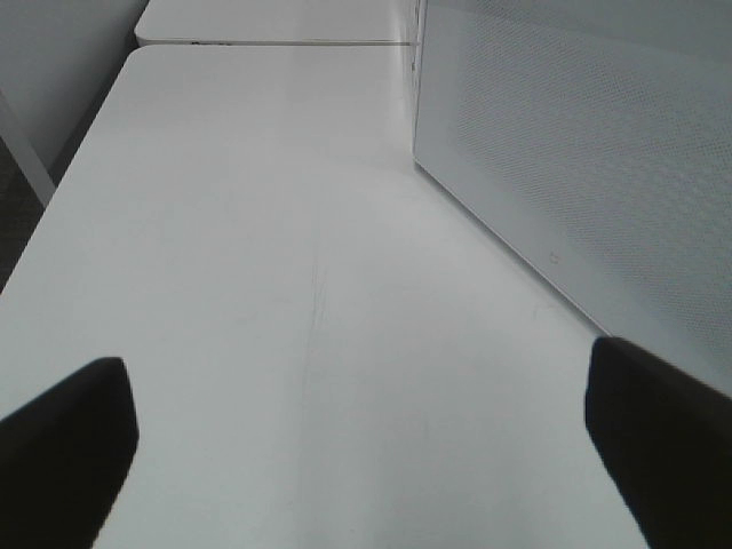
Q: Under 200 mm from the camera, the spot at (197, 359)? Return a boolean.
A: false
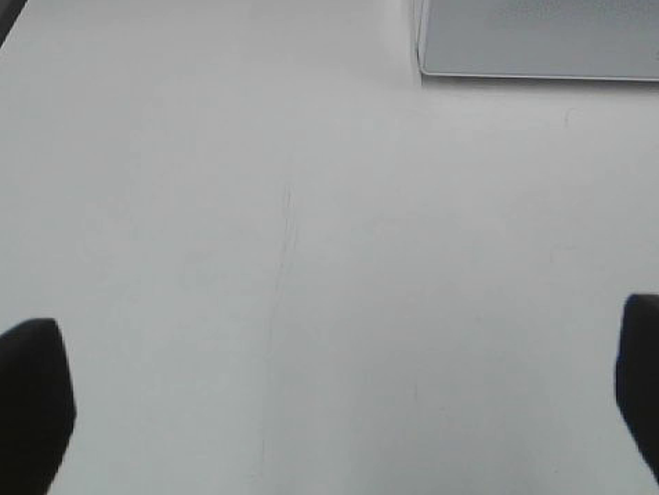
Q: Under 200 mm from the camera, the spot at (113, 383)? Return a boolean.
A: false
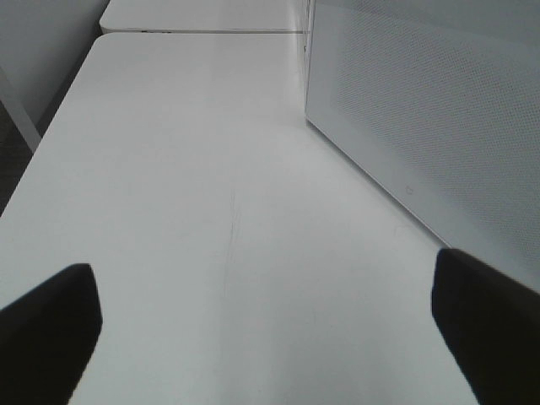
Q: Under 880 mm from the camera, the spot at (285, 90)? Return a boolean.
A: true
